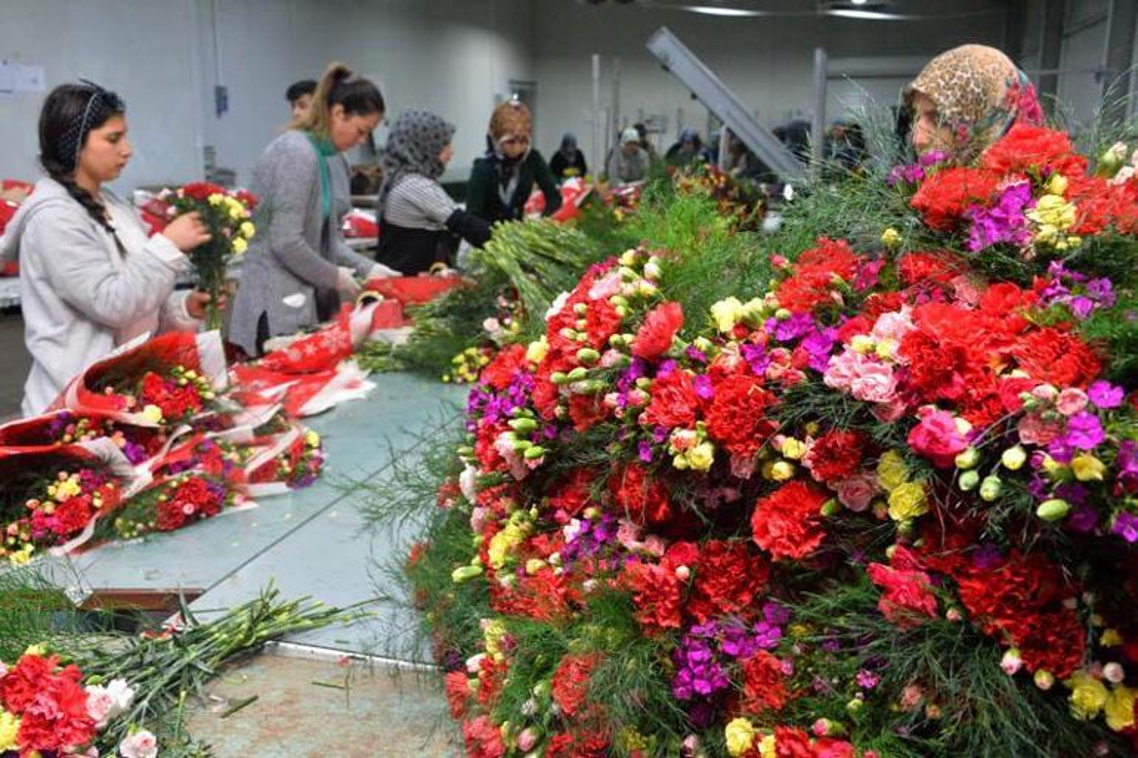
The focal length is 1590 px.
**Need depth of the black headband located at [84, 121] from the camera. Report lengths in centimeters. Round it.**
Approximately 380 centimeters.

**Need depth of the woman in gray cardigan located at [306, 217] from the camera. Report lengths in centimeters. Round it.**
Approximately 489 centimeters.

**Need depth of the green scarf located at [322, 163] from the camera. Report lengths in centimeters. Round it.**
Approximately 489 centimeters.

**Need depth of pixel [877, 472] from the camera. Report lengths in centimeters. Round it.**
Approximately 258 centimeters.

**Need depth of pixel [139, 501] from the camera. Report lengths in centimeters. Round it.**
Approximately 363 centimeters.

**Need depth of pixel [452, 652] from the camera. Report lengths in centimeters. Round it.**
Approximately 299 centimeters.

